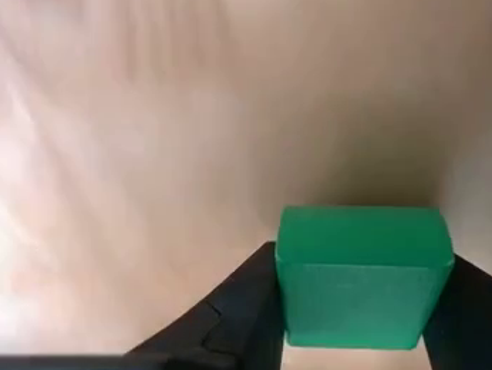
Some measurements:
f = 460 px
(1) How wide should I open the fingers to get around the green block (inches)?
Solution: Looks like 1.2 inches.
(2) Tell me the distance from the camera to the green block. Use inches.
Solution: 3.2 inches from the camera.
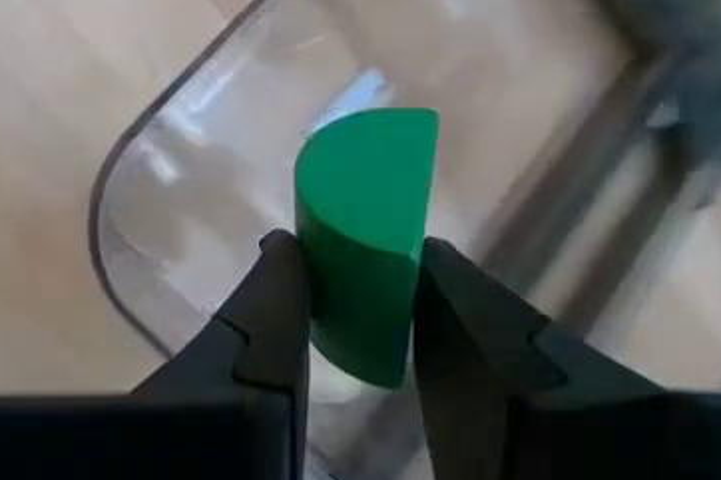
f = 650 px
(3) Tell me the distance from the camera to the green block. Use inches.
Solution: 4.3 inches from the camera.
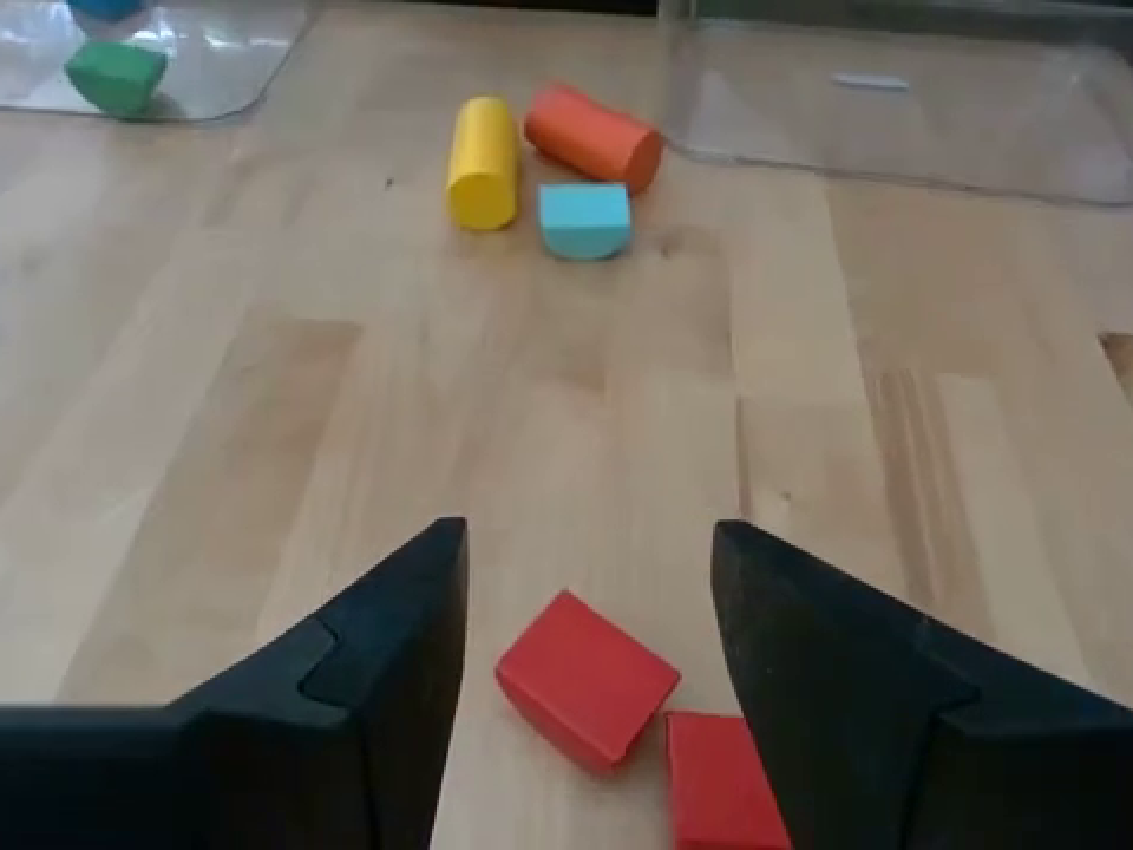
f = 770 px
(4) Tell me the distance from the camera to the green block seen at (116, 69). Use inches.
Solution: 14.7 inches from the camera.
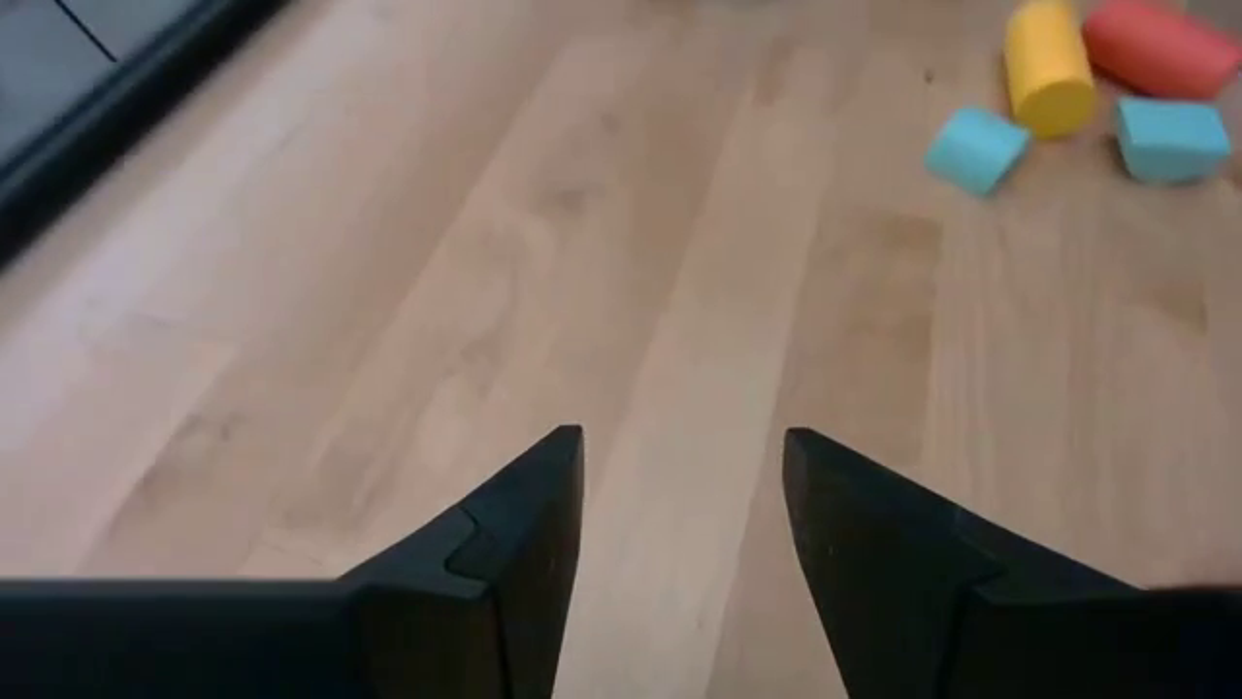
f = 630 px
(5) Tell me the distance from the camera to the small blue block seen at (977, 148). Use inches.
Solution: 9.9 inches from the camera.
